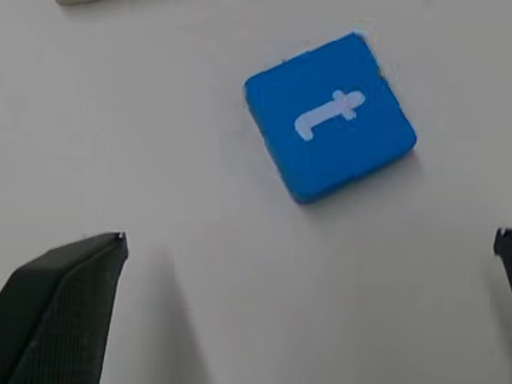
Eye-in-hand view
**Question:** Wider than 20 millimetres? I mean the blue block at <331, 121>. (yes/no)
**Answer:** yes

